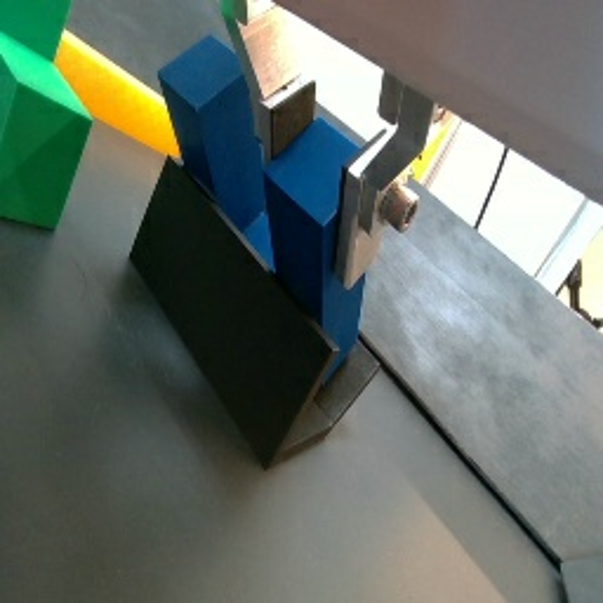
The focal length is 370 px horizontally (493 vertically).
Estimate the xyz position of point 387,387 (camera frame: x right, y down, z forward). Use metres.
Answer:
(0.085, 0.057, 0.336)

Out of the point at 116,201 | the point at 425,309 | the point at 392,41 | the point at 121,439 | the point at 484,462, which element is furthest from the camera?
the point at 425,309

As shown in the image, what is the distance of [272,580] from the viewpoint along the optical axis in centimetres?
11.7

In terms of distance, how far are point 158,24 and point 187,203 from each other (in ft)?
1.334

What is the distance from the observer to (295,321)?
0.484ft

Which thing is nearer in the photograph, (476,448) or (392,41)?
(392,41)

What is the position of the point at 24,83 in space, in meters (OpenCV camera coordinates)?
(-0.104, -0.064, 0.141)

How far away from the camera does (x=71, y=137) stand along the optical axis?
6.34 inches

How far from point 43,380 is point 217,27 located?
59.5 centimetres

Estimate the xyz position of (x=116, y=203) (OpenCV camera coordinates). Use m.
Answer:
(-0.117, -0.050, 0.241)

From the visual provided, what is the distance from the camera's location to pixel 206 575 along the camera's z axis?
0.104 m

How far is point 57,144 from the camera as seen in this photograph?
15.8 cm

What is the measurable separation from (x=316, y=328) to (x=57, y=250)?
121 millimetres

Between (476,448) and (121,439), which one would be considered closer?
(121,439)

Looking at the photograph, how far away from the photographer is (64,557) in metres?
0.086

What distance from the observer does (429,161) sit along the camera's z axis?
0.531 metres

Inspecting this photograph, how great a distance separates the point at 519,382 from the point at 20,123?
0.406m

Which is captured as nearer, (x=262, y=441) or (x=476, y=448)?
(x=262, y=441)

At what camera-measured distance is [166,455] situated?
12.5 centimetres

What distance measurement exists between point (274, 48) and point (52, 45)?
13.5 cm

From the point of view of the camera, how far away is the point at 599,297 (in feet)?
5.431

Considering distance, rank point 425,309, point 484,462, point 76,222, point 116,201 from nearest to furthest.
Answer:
point 76,222 → point 116,201 → point 484,462 → point 425,309

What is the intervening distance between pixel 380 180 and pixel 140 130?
1.135 feet
